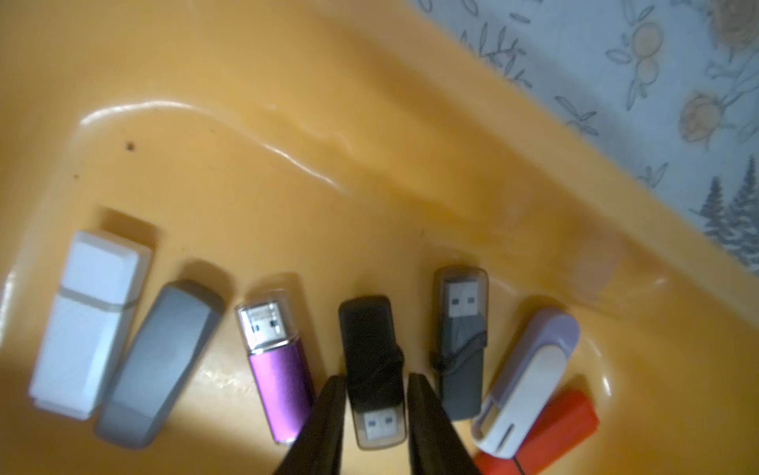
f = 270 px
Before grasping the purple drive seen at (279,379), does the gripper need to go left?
yes
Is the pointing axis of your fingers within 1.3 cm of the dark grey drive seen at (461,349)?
no
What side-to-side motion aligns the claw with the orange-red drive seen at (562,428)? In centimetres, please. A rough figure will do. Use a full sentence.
Measured sideways from the fingers, the position of the orange-red drive seen at (562,428) is 8 cm right.
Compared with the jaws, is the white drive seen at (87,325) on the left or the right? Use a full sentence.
To bring the tool in line with the white drive seen at (87,325), nudge it left.
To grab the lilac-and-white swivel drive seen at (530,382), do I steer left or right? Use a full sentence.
With respect to the fingers, the lilac-and-white swivel drive seen at (530,382) is located on the right.
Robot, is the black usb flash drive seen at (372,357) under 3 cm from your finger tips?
yes
